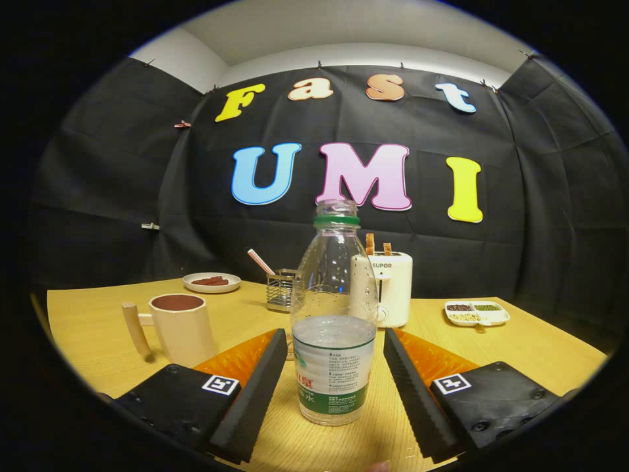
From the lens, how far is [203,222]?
970 millimetres

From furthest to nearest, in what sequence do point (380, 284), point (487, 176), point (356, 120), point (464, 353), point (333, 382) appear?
point (356, 120) > point (487, 176) > point (380, 284) > point (464, 353) > point (333, 382)

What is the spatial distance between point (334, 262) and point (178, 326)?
0.673 ft

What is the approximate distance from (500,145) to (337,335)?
108.0 centimetres

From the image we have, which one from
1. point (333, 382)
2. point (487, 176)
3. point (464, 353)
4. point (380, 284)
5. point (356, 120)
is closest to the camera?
point (333, 382)

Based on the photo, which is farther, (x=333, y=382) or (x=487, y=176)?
(x=487, y=176)

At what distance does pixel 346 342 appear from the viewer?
4.63 inches

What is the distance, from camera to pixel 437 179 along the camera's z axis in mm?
671

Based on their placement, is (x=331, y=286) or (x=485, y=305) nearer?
(x=331, y=286)

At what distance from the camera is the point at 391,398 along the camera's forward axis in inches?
5.86

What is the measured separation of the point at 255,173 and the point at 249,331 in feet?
2.49

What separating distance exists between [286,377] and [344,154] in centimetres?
80.9

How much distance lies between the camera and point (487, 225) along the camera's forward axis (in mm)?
605

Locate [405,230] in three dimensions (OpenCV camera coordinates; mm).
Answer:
(309, -24, 689)

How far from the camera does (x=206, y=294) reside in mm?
570

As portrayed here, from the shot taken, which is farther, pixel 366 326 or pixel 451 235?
pixel 451 235

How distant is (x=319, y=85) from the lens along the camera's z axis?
2.824 feet

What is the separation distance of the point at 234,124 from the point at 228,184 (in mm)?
429

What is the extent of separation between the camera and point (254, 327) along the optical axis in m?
0.36

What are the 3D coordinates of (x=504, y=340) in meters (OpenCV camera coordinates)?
(0.323, 0.207, 0.213)

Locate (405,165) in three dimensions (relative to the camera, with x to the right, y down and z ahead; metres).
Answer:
(0.331, -0.306, 0.707)

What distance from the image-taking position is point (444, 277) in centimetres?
64.2

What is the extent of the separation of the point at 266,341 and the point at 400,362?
0.275ft
